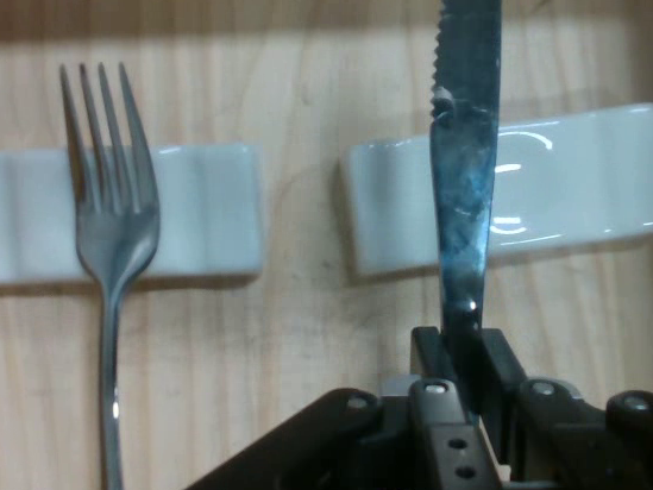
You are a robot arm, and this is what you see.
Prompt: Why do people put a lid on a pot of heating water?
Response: A lid keeps the heat in, so the water boils sooner.

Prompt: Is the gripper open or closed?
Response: Closed on an object

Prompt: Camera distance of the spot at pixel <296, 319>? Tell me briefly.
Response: The depth of the spot at pixel <296, 319> is 254 millimetres.

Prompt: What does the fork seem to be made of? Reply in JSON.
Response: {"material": "metal"}

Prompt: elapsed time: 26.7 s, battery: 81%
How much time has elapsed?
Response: The elapsed time is 26.7 s.

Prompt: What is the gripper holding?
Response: A knife

